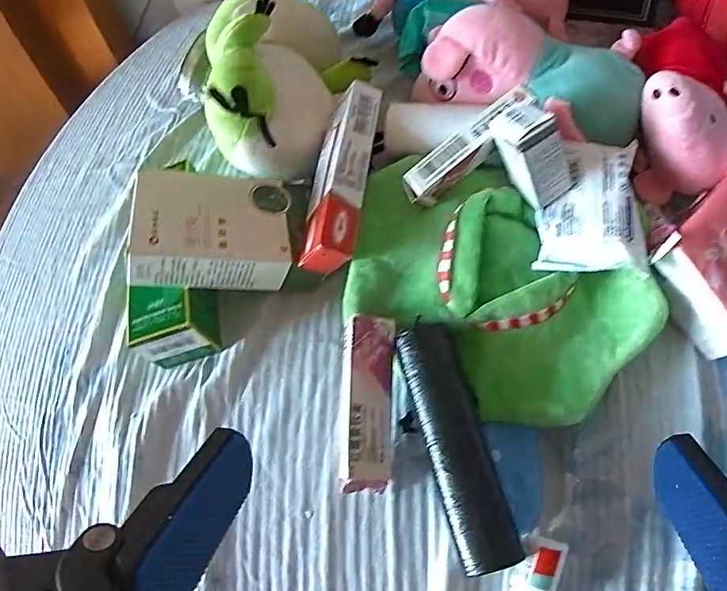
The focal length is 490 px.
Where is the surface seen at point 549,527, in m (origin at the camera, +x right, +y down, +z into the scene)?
(0.108, 0.142, 0.257)

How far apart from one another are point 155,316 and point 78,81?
1.941ft

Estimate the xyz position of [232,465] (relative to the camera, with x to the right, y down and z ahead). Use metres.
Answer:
(-0.032, 0.039, 0.107)

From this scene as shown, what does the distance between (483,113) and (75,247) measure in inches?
15.95

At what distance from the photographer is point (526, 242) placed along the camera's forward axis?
0.982 feet

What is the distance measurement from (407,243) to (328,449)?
0.469ft

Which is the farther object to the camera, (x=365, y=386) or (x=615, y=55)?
(x=615, y=55)

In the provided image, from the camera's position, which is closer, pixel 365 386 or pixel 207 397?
pixel 365 386

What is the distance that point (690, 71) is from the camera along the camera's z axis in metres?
0.29

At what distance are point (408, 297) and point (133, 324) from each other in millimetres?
192

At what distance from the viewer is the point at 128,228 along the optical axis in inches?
16.54

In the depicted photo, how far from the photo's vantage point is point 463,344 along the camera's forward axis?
0.29m

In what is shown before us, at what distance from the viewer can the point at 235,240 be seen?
0.31 meters

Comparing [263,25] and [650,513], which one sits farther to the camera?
[263,25]

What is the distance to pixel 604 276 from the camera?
296mm

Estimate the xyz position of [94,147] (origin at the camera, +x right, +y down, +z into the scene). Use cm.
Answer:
(-33.0, -17.3, 50.4)

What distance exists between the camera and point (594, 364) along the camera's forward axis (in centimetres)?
27.4

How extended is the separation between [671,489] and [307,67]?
1.259ft

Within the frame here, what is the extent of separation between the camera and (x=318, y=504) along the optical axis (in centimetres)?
29.2

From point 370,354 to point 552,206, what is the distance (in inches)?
5.87

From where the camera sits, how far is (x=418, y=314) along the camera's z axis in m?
0.30
